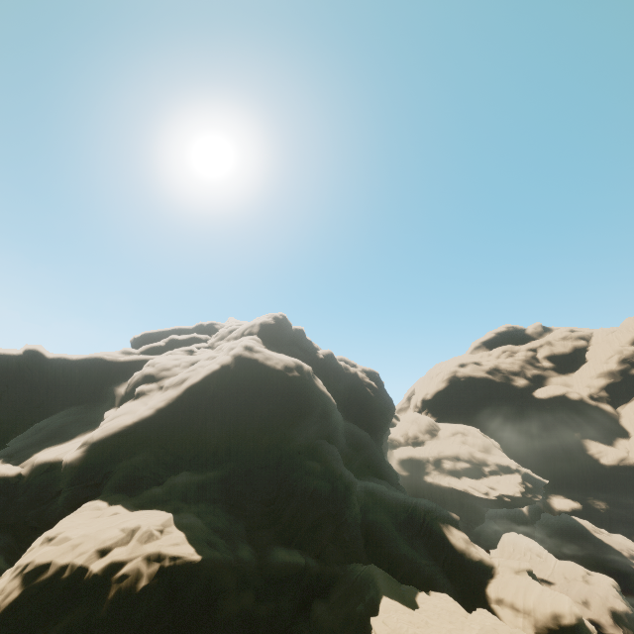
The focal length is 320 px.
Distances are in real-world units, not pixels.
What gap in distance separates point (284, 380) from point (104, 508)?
17821 mm

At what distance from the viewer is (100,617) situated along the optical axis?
43.3ft

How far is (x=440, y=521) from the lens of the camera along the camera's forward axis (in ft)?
113

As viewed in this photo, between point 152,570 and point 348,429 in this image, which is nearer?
point 152,570

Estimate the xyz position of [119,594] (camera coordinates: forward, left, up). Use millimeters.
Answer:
(13922, 8679, -12203)

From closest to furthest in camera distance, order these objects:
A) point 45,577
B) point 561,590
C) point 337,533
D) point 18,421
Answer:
point 45,577 < point 337,533 < point 18,421 < point 561,590

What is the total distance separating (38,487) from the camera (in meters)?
22.4

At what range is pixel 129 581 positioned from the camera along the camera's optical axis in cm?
1441

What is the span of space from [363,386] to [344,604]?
37410 mm

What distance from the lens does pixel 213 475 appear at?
83.4 ft

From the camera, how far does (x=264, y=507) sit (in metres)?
25.9

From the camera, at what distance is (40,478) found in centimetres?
2284

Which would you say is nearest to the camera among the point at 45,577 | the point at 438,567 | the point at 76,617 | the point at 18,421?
the point at 76,617

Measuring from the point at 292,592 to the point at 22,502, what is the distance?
63.6 ft

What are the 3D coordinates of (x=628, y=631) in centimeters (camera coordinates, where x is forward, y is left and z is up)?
(3553, -3492, -3525)

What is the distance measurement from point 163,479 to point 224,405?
7757mm

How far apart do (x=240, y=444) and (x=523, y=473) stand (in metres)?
61.7

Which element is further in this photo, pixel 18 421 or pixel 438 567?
pixel 18 421

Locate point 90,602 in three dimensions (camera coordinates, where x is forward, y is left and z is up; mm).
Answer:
(13680, 9768, -12333)

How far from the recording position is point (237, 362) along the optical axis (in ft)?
111

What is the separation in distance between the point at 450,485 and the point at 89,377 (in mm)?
67749

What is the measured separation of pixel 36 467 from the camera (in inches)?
931

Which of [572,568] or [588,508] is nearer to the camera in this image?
[572,568]
